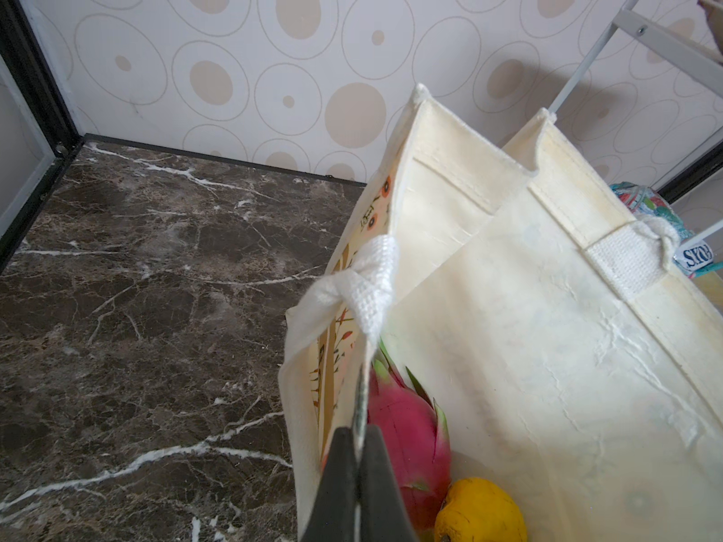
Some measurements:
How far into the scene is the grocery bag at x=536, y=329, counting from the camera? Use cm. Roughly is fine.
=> From the viewpoint of this photo, the grocery bag at x=536, y=329 is 22 centimeters away.
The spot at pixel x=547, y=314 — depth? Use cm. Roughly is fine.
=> Along the camera's viewing axis, the spot at pixel x=547, y=314 is 22 centimeters out.
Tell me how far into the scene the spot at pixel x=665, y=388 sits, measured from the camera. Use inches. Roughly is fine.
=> Along the camera's viewing axis, the spot at pixel x=665, y=388 is 8 inches out.
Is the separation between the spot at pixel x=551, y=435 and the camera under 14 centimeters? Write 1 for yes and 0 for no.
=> 0
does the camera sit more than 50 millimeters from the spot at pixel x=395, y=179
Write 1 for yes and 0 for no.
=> 1
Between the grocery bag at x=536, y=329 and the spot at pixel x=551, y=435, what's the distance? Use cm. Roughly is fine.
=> The Euclidean distance from the grocery bag at x=536, y=329 to the spot at pixel x=551, y=435 measures 8 centimeters.
